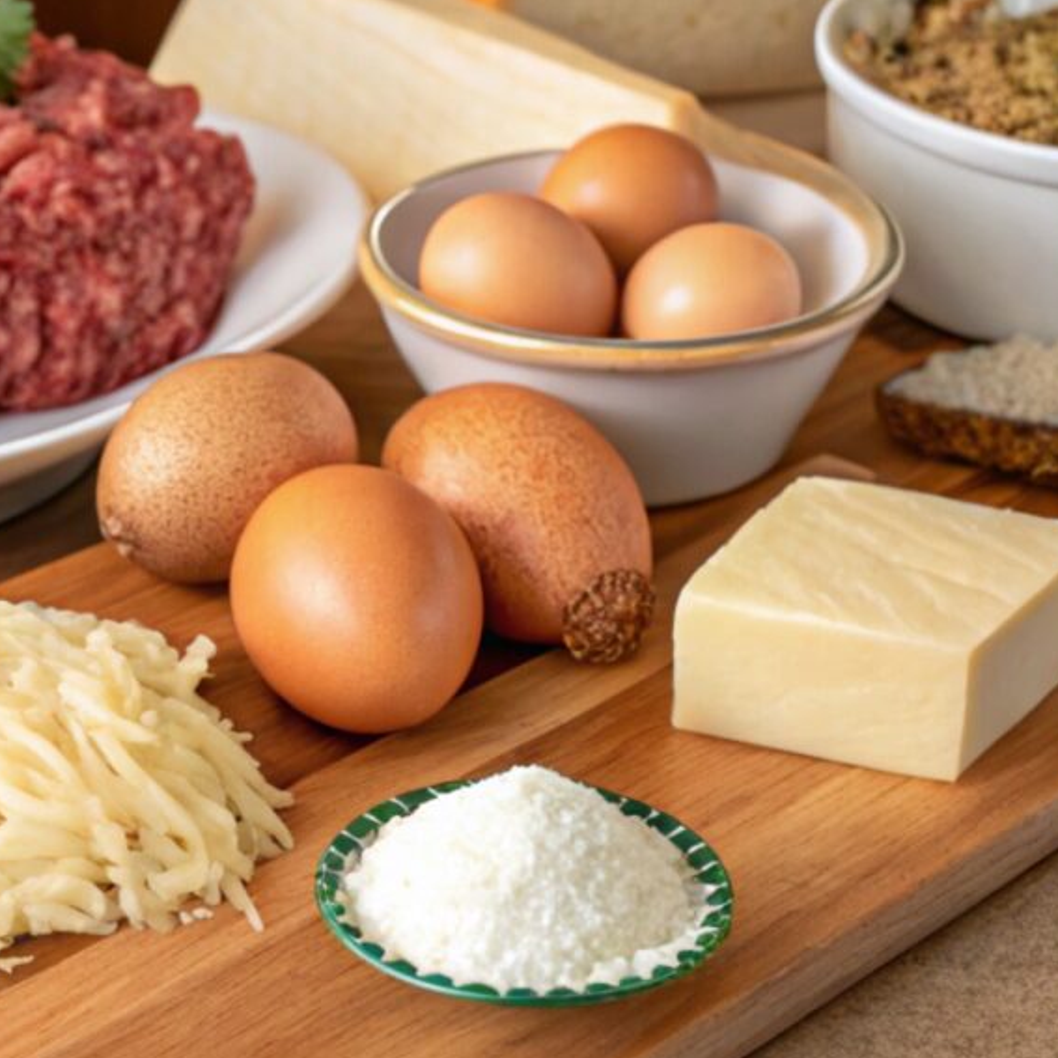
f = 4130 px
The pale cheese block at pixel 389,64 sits 110.1 centimeters from the camera.
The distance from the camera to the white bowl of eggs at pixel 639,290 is 95.4 centimeters.
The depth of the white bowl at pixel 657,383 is 93.2 centimeters.
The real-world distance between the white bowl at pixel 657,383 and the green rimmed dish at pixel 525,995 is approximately 20.3 centimeters.
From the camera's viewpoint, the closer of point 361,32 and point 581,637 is point 581,637.
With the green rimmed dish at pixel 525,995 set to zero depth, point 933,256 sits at 27.3 centimeters.
